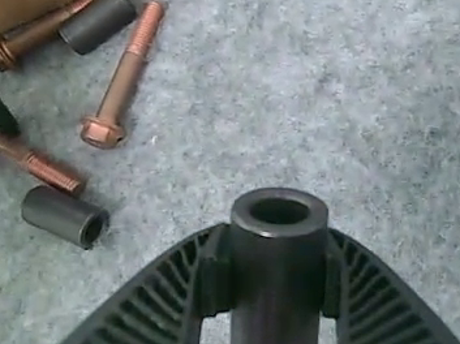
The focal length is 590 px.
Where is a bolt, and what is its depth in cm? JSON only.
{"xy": [102, 132], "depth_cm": 25.8}
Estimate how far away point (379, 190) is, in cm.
23.4
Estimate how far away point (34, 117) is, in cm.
28.6
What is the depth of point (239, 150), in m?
0.254
